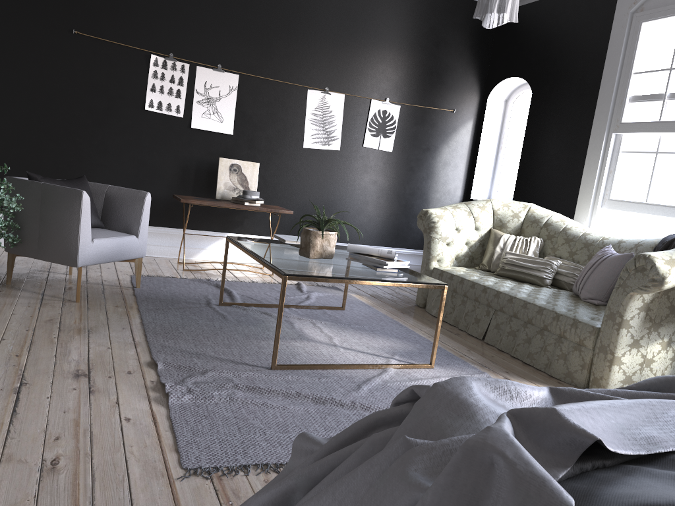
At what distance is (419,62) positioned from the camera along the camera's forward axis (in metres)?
7.18

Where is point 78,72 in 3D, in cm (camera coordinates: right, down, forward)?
(-255, -190, 576)

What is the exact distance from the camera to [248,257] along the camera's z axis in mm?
6761

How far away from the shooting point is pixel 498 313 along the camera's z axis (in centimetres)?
462

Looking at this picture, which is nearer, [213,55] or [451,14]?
[213,55]

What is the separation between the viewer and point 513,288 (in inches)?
185

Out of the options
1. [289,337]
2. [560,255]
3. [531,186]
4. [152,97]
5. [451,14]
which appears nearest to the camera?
[289,337]

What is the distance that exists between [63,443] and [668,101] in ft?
17.5

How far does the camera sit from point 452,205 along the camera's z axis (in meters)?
5.80

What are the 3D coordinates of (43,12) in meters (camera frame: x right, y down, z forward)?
(-2.79, -2.40, 5.55)

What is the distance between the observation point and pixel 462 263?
223 inches

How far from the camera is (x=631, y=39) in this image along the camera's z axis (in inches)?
216

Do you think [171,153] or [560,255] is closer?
[560,255]

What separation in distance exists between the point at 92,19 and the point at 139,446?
4.91 metres

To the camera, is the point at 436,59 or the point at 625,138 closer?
the point at 625,138

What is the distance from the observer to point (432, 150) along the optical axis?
7.49 metres

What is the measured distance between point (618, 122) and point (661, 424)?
5035 millimetres

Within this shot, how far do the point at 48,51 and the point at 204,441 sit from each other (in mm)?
4827

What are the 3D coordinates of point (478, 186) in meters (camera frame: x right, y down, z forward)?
(1.87, -1.03, 7.76)

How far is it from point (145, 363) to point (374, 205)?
459 centimetres

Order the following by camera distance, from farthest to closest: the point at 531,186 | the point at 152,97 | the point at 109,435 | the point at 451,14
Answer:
the point at 451,14 → the point at 531,186 → the point at 152,97 → the point at 109,435

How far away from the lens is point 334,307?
4999 mm

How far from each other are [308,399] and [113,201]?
107 inches
